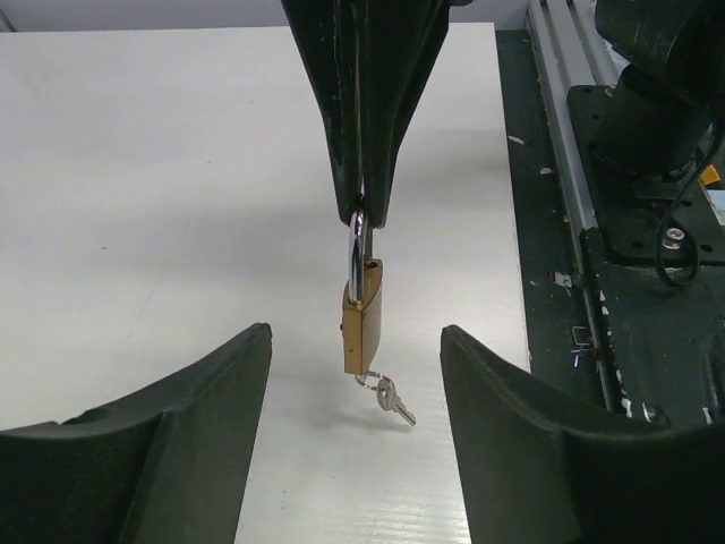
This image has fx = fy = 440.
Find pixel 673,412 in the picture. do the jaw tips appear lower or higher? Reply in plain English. The jaw tips are higher in the picture.
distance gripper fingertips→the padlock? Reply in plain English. Close to 6 millimetres.
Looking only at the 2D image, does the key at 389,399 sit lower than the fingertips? Yes.
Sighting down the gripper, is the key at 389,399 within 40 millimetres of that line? no
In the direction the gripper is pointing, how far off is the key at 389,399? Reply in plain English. Approximately 13 millimetres.
